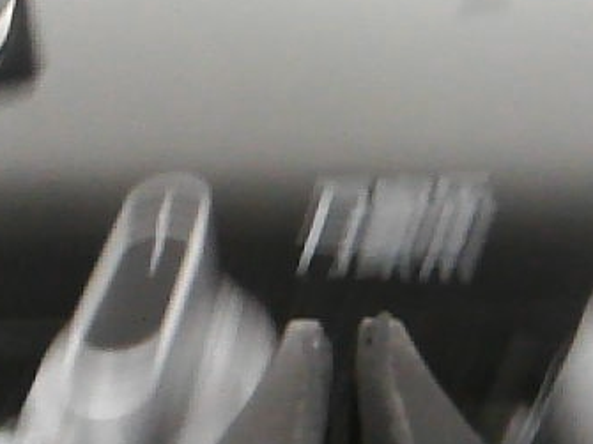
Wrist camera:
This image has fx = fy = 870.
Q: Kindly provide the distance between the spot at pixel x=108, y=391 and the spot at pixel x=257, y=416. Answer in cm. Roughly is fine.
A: I get 6 cm.
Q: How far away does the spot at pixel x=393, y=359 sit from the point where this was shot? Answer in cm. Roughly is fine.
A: Looks like 9 cm.
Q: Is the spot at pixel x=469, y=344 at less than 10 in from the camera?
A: Yep
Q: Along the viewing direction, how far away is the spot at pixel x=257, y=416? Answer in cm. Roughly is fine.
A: Looks like 9 cm.
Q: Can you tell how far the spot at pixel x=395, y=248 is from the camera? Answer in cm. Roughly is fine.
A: Roughly 23 cm from the viewpoint.
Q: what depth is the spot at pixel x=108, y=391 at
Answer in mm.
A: Approximately 138 mm.
